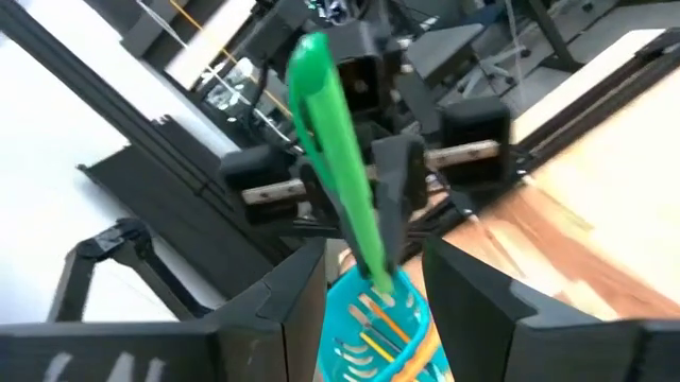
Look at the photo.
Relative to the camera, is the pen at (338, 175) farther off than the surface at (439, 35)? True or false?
false

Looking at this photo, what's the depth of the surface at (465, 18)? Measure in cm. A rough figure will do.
305 cm

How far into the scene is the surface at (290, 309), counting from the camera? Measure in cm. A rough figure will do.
6 cm

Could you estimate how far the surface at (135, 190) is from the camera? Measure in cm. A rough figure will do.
293 cm

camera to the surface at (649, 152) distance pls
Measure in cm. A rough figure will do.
45 cm

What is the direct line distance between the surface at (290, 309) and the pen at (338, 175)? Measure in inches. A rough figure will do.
2 in

